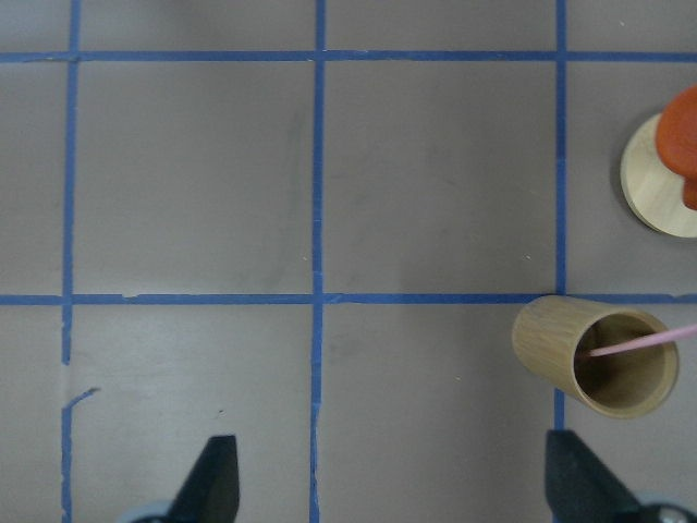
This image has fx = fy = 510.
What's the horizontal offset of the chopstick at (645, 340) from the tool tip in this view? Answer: That's 20.9 centimetres to the right.
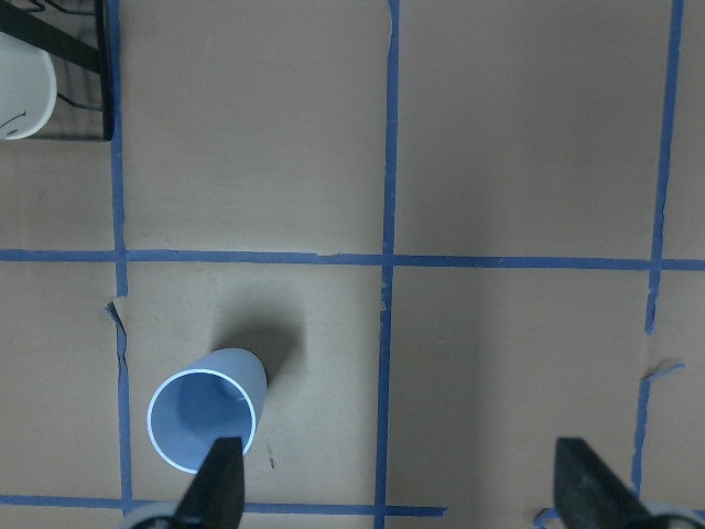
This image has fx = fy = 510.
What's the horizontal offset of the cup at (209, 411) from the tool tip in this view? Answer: That's 14.3 centimetres to the left.
